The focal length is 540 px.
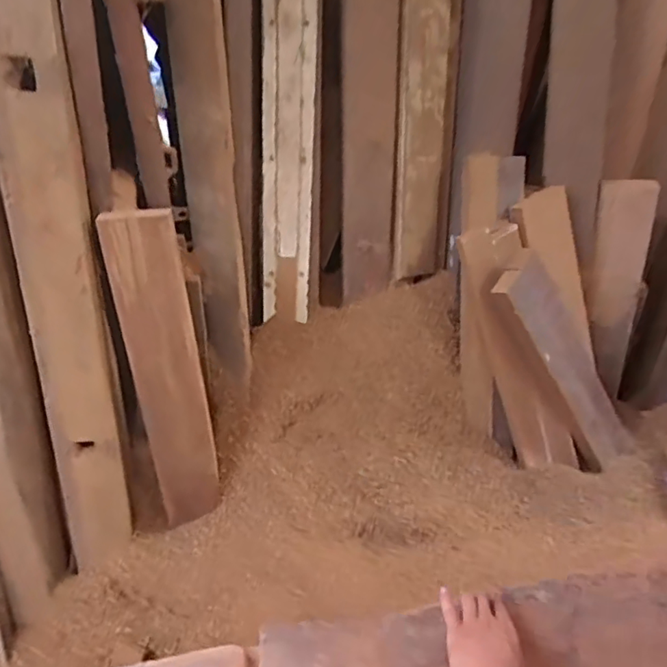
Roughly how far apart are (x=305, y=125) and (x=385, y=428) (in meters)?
0.69

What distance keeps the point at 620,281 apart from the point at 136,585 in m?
1.35

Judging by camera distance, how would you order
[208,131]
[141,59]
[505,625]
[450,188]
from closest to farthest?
[505,625]
[141,59]
[208,131]
[450,188]

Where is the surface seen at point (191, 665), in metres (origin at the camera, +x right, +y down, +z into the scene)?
(-0.184, 0.431, 0.699)

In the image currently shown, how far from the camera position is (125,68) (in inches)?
36.23

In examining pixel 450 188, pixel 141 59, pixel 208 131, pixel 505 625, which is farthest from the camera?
pixel 450 188

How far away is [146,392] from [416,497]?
0.64m

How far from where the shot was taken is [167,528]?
1.24 m

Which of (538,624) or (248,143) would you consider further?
(248,143)

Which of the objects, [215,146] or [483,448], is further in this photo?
[483,448]

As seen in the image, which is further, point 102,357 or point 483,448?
point 483,448

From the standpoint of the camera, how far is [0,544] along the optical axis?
3.874ft

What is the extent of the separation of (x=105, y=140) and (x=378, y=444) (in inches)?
33.02

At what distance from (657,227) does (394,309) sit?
686 millimetres

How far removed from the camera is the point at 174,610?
1194 mm

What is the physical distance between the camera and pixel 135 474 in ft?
3.98

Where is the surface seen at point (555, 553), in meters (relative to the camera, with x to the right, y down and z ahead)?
(0.508, 0.503, 1.230)

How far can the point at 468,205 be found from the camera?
1245 mm

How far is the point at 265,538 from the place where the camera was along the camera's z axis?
46.57 inches

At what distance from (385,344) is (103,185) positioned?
2.247 feet

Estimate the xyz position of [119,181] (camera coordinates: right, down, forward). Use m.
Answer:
(-0.407, -0.290, 1.024)

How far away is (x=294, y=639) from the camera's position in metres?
0.71

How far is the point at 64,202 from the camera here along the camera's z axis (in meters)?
0.92
